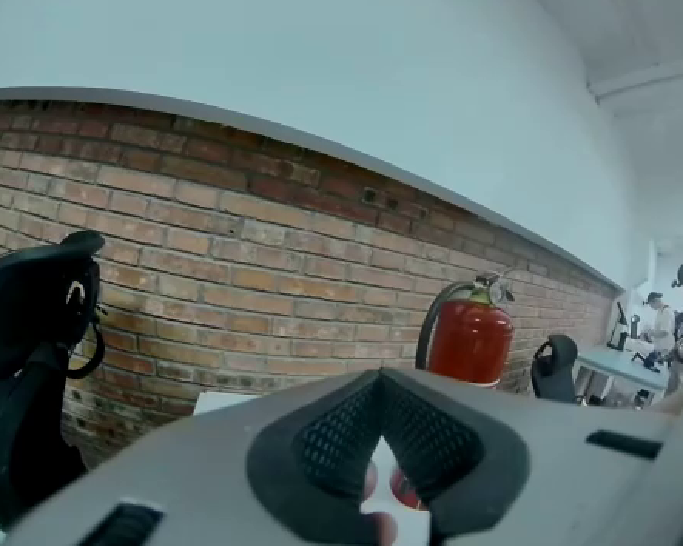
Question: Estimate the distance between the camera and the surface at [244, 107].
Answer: Estimated at 40.1 centimeters.

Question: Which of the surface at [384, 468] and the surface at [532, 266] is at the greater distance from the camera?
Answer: The more distant is the surface at [532, 266].

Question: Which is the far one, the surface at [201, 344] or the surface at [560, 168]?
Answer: Farther: the surface at [560, 168]

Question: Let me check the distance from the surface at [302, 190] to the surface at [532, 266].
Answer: About 113.1 centimeters.

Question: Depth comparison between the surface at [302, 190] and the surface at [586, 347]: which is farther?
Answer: The surface at [586, 347], it's more distant.

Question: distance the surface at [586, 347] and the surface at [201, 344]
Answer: About 251.8 centimeters.

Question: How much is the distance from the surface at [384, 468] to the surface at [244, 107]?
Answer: 82.0 centimeters or so.

